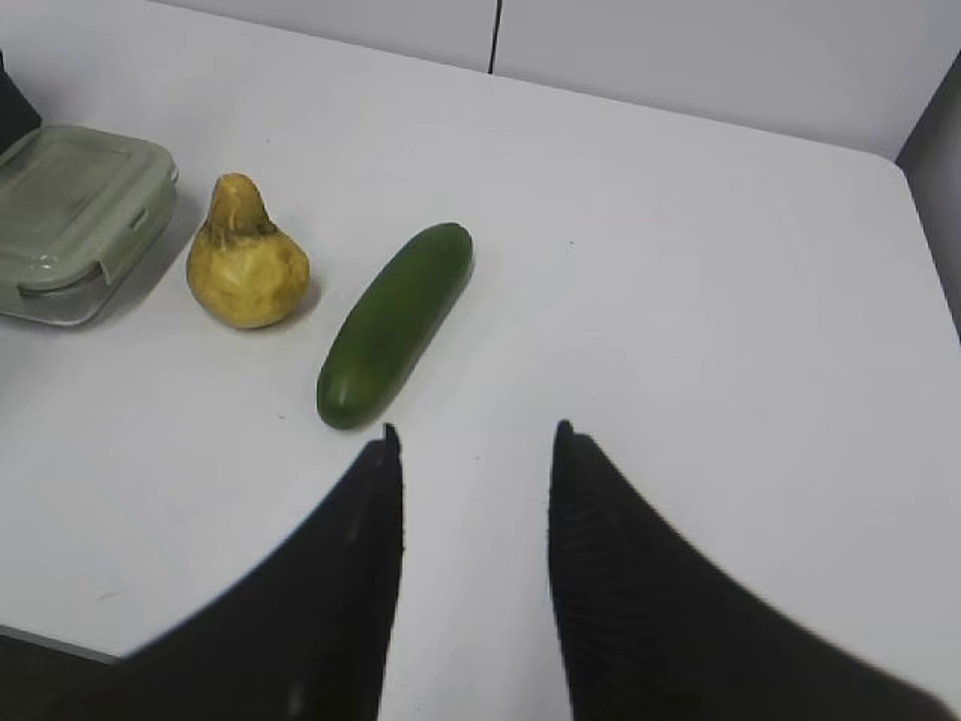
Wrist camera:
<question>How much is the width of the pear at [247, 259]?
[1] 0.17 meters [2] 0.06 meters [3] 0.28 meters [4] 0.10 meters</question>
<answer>2</answer>
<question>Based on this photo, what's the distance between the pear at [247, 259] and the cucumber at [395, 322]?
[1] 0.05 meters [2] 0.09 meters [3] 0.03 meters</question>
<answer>2</answer>
